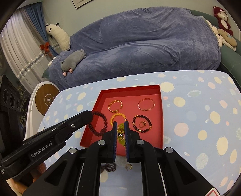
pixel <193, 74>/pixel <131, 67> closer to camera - pixel <193, 74>
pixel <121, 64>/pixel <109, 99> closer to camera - pixel <109, 99>
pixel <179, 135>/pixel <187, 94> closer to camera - pixel <179, 135>
